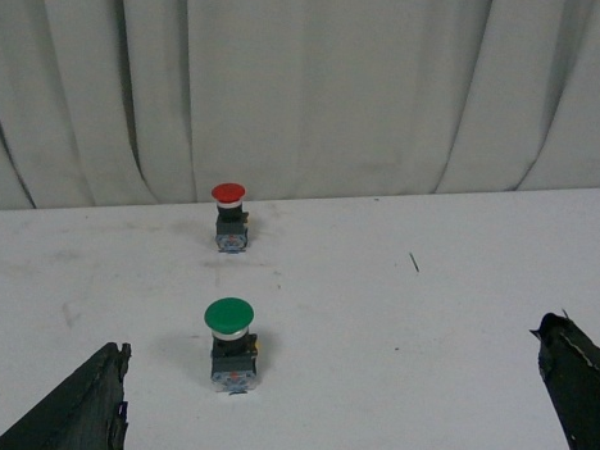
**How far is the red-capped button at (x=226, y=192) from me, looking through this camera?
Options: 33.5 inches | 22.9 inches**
22.9 inches

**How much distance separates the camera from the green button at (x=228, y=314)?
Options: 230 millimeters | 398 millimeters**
398 millimeters

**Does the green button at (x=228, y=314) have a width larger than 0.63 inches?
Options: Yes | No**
Yes

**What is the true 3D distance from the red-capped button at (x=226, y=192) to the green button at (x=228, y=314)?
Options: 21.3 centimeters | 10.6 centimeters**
21.3 centimeters

